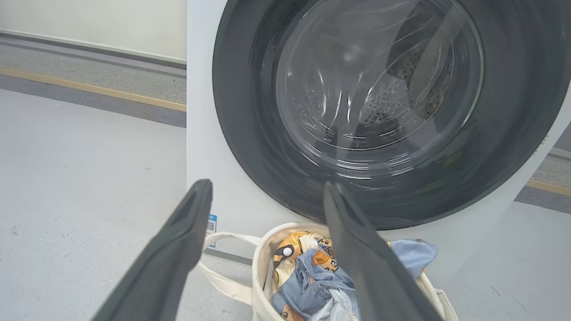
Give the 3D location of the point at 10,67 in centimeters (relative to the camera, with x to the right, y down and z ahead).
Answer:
(-137.6, -46.8, 128.4)

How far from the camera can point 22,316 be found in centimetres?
51.8

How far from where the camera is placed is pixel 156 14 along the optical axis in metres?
1.31

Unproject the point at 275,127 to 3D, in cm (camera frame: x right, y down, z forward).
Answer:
(-1.7, -5.8, 48.6)

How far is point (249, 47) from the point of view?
403mm

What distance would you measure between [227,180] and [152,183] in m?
0.49

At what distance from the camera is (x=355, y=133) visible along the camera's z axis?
0.50m

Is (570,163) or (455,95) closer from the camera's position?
(455,95)

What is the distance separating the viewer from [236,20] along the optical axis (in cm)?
38.2

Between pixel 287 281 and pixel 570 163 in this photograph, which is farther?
pixel 570 163

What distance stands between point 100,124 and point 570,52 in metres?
1.47

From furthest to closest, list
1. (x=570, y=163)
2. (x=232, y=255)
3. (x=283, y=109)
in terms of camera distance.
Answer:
(x=570, y=163) → (x=232, y=255) → (x=283, y=109)

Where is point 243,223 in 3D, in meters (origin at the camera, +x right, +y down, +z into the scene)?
(-0.095, 0.141, 0.626)

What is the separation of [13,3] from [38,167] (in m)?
1.22

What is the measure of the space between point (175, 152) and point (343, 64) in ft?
2.82

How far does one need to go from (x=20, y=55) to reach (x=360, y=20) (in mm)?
1904

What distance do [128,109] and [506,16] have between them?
4.604 feet

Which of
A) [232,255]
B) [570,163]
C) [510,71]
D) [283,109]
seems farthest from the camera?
[570,163]

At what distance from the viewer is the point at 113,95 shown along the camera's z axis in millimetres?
1261

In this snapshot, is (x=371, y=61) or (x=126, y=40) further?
(x=126, y=40)

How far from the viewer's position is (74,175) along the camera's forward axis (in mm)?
898

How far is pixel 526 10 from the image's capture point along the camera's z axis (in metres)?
0.32

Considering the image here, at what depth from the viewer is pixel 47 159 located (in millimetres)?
946
